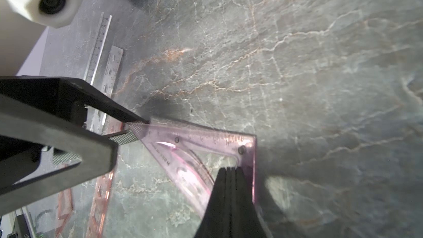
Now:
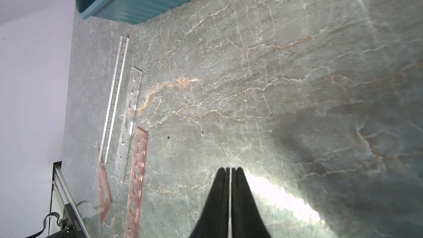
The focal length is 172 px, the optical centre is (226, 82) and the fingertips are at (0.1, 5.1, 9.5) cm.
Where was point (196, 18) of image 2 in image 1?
out of view
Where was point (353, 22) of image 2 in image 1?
out of view
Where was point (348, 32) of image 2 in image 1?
out of view
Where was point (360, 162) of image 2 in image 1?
[410, 127]
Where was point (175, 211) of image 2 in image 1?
[150, 215]
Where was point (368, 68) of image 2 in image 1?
[416, 4]
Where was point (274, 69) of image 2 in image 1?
[287, 24]
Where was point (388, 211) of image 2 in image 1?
out of view
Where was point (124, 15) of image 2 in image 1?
out of view
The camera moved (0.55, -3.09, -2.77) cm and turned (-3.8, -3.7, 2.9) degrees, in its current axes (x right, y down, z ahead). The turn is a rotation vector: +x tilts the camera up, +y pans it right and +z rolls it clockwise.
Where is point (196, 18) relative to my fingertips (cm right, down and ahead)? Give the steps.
Same point in image 1: out of view, so can't triangulate
Depth ≈ 17.4 cm
Right of the camera ≈ -3.1 cm
Down from the camera ≈ -6.0 cm
Offset = (right, down, depth) - fingertips = (-3.1, -6.0, 17.4) - (0.1, 5.1, 9.5) = (-3.2, -11.1, 7.9) cm
Would closing now pinch that exact spot? no
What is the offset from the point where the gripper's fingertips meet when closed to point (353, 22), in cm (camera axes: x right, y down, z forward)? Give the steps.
Same point in image 1: out of view, so can't triangulate
Depth ≈ 9.5 cm
Right of the camera ≈ 7.0 cm
Down from the camera ≈ -3.1 cm
Offset = (right, down, depth) - fingertips = (7.0, -3.1, 9.5) - (0.1, 5.1, 9.5) = (6.9, -8.2, 0.0) cm
Would closing now pinch that exact spot? no
